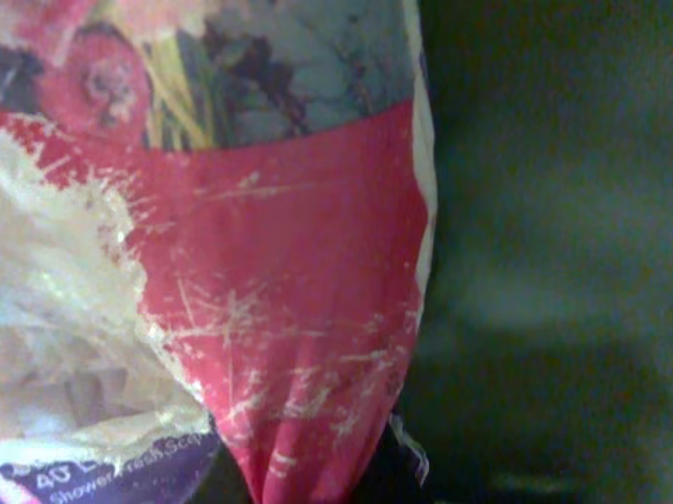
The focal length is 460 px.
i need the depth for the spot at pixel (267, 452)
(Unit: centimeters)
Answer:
Approx. 7.4 cm
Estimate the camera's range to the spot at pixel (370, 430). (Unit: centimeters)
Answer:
Approx. 7.5 cm
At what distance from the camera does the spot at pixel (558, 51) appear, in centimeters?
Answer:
Approx. 10.3 cm
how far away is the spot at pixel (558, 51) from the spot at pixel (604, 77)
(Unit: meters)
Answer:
Approx. 0.012 m
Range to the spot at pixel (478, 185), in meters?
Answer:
Approx. 0.114 m
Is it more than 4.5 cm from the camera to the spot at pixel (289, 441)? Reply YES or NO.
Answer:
YES
